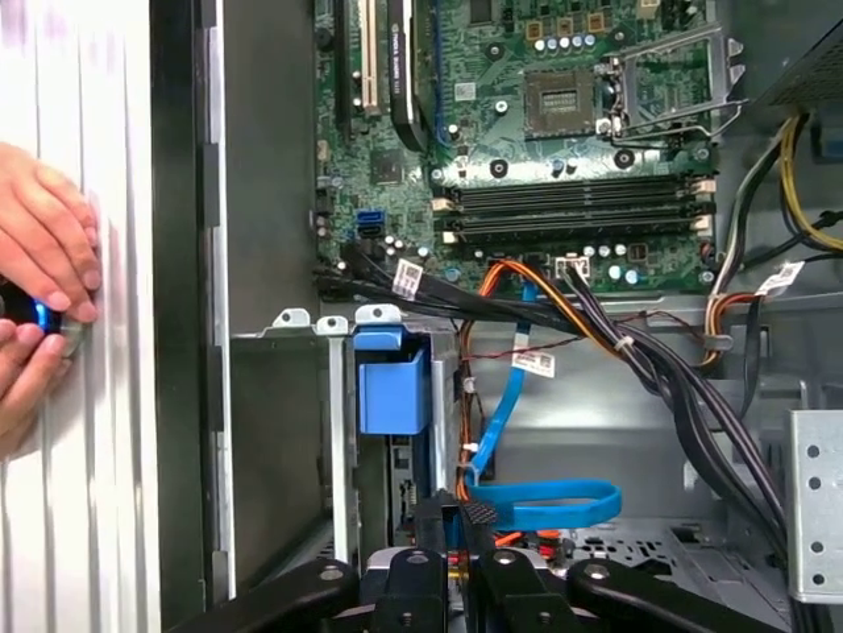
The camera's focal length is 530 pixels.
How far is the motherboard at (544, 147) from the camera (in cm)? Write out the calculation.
Real size ≈ 24.4 cm
Opposite edges: (318, 147), (714, 147)
Size in pixels = 714 − 318 = 396 px
Depth = focal length × real size / size in pixels = 530 × 24.4 / 396 = 32.7 cm
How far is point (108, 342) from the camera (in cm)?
39.9
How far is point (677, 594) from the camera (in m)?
0.100
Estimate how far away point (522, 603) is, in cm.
9.3
